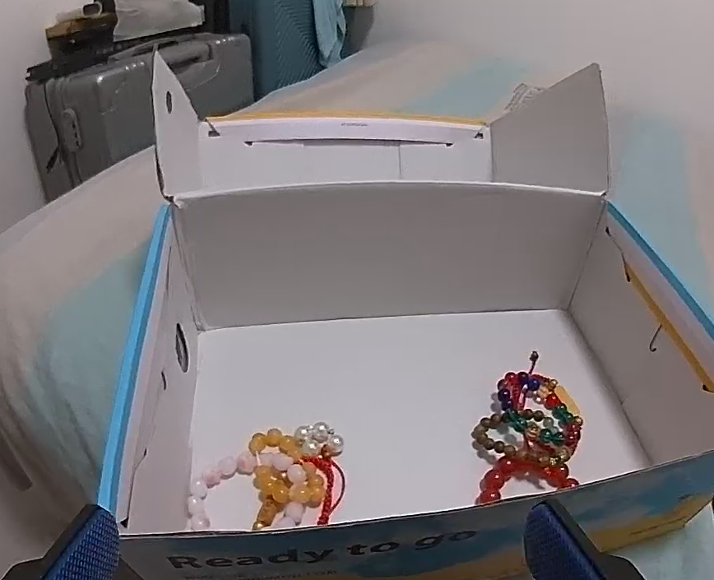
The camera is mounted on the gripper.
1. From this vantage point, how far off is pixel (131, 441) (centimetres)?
18.8 centimetres
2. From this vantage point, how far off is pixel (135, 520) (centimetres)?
17.6 centimetres
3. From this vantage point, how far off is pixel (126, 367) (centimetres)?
20.6 centimetres
